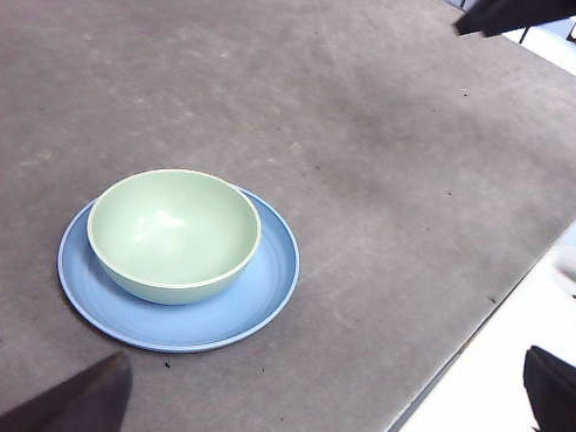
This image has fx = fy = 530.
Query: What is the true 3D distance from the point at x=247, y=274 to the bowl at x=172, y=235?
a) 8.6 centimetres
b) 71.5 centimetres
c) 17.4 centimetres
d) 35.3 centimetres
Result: a) 8.6 centimetres
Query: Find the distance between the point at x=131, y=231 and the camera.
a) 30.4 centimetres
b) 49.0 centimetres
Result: b) 49.0 centimetres
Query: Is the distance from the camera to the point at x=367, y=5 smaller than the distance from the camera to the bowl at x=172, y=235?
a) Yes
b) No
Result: b) No
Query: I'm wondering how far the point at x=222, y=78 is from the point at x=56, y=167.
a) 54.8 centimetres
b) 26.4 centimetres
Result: b) 26.4 centimetres
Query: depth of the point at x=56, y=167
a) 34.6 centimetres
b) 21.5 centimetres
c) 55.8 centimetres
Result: c) 55.8 centimetres
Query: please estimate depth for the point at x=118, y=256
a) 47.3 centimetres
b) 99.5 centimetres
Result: a) 47.3 centimetres
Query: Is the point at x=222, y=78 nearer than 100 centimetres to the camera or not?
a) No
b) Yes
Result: b) Yes
